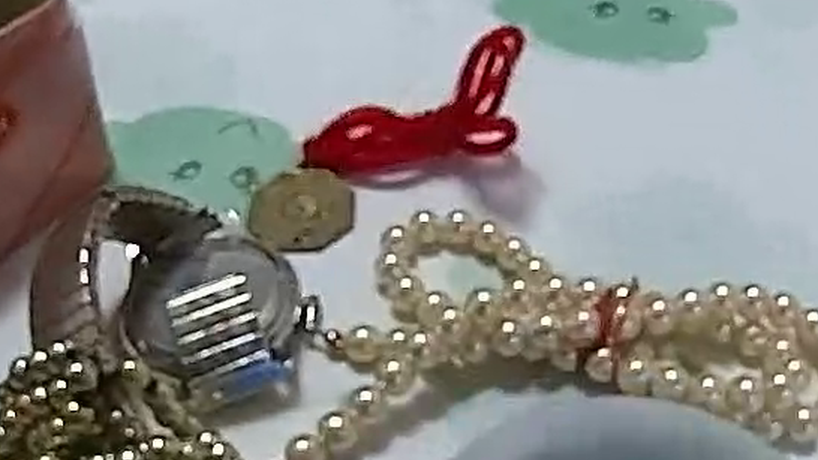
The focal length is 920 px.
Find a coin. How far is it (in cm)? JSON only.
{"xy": [309, 209], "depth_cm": 19.2}
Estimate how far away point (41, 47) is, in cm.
17.1
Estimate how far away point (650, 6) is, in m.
0.233
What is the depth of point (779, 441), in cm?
14.8
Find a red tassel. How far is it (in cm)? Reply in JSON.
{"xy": [367, 141], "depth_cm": 19.7}
